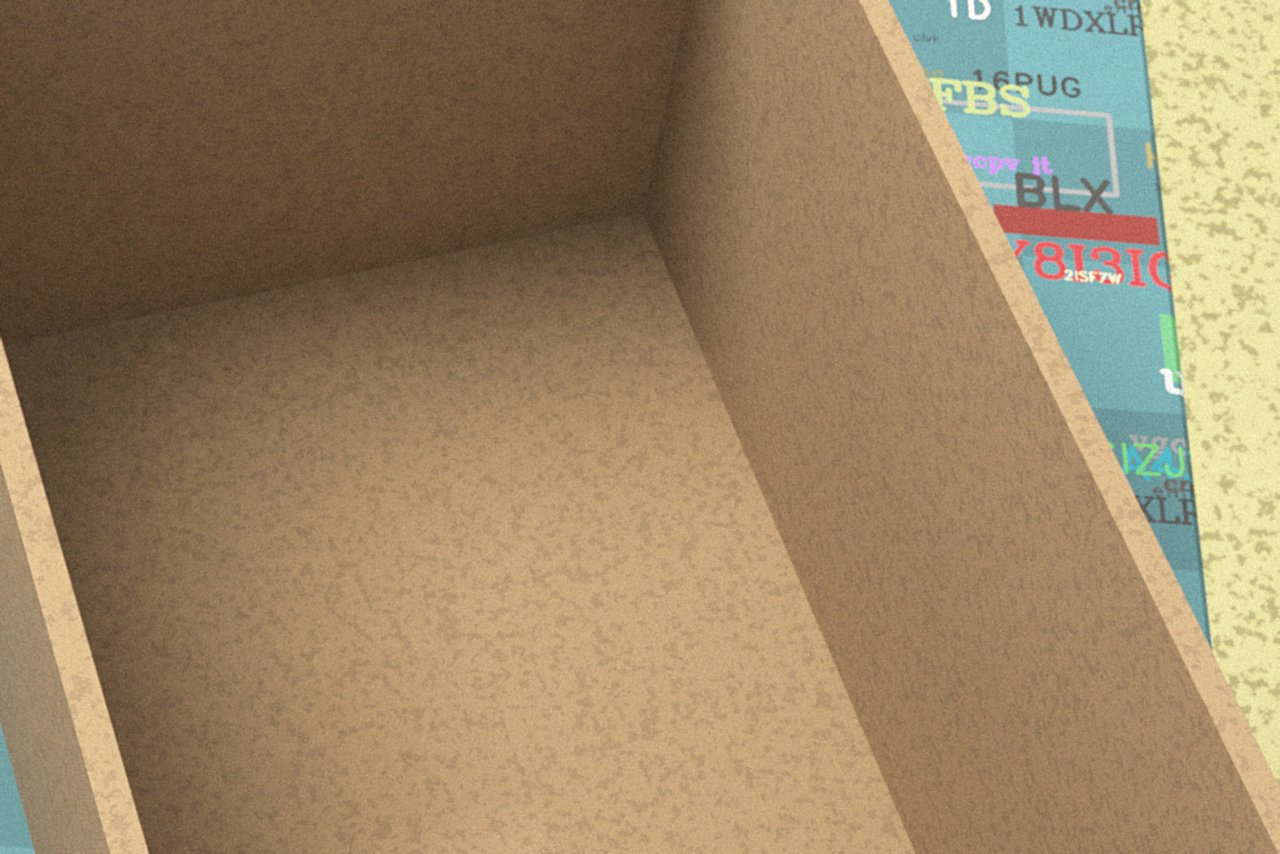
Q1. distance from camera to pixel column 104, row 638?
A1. It's roughly 0.717 meters from the lens.

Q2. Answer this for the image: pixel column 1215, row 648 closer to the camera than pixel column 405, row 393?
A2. Nope

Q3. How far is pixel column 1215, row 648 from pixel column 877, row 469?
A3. Best guess: 0.881 meters.

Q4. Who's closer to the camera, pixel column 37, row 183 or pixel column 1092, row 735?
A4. Pixel column 1092, row 735 is closer.

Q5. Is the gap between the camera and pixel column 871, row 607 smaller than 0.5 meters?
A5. Nope

